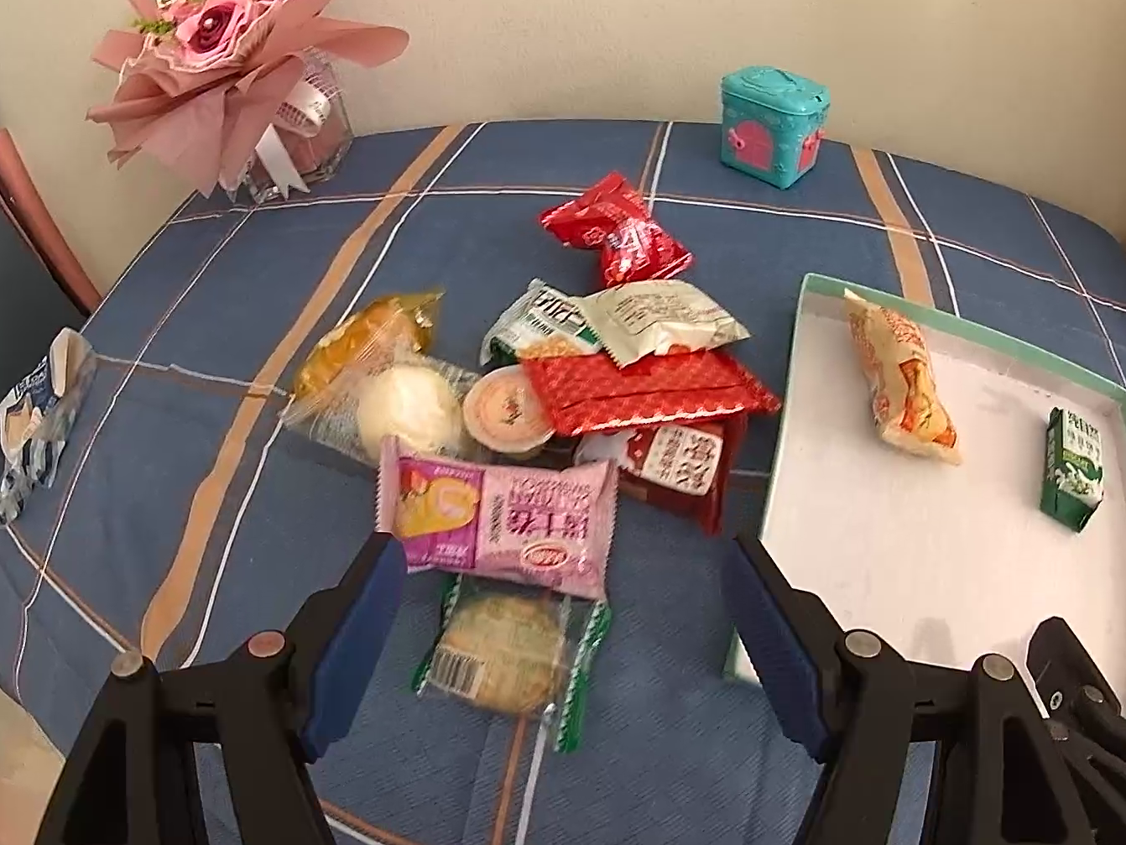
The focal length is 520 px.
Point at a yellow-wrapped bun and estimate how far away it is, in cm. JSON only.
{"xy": [369, 336], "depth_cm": 26.4}
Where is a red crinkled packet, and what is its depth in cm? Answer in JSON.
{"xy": [614, 229], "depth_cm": 29.8}
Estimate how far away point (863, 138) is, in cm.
43.2
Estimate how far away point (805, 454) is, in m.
0.245
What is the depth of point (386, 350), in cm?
25.7
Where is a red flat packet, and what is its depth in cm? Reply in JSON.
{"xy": [648, 387], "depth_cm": 24.1}
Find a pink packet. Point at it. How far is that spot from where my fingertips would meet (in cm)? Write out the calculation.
Where the fingertips would meet: pixel (559, 540), depth ≈ 13.1 cm
Pink packet: pixel (509, 525), depth ≈ 20.6 cm
Ahead = object depth - fingertip depth = 20.6 - 13.1 = 7.5 cm
Right of the fingertips ≈ -2.0 cm
Down from the fingertips ≈ 1.4 cm
Total distance = sqrt(ahead^2 + right^2 + down^2) = sqrt(7.5^2 + (-2.0)^2 + 1.4^2) = 7.9 cm
